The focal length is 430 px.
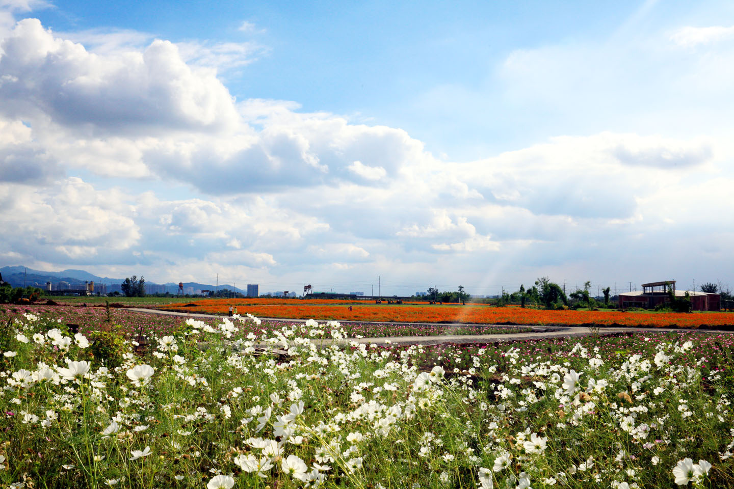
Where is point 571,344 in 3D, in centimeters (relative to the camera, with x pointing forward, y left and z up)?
(1034, -487, -237)

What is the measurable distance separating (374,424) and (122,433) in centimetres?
156

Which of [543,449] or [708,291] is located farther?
[708,291]

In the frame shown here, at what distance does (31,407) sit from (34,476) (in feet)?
4.14

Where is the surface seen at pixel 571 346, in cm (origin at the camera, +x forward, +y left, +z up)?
(988, -465, -232)

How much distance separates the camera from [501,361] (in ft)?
27.7

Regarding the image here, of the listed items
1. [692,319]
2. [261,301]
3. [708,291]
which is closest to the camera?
[692,319]

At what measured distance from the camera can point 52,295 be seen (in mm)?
56375

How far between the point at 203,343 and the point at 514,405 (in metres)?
5.05

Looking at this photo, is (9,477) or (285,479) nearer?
(285,479)

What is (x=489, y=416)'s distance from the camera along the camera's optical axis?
452cm

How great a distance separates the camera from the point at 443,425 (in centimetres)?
367

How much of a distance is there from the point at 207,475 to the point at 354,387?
1.47 m

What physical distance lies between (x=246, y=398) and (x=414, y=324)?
15580 millimetres

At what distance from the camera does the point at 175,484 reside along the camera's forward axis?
2926 mm

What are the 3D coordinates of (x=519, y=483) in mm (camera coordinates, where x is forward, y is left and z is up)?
(2092, -735, -1150)

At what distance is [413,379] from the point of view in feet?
15.8

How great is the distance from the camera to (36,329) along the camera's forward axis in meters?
8.33

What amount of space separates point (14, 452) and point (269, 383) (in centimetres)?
196

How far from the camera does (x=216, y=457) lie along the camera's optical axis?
9.99ft

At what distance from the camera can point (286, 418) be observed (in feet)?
6.35

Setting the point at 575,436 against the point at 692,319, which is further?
the point at 692,319

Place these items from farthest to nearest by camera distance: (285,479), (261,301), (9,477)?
1. (261,301)
2. (9,477)
3. (285,479)
